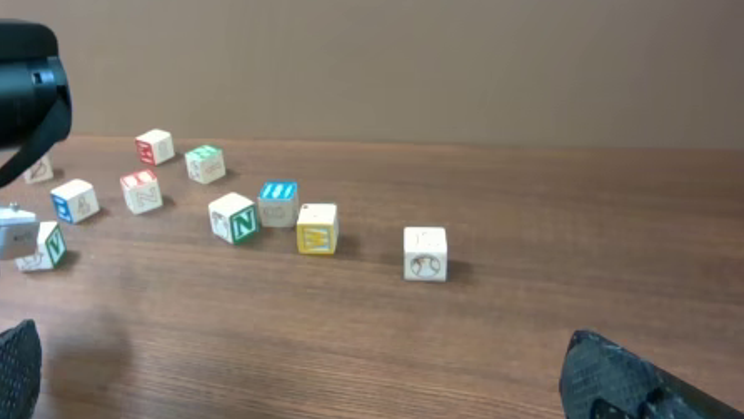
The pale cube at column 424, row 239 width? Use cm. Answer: Somewhere near 3.0 cm.
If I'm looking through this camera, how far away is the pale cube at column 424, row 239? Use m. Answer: 0.398 m.
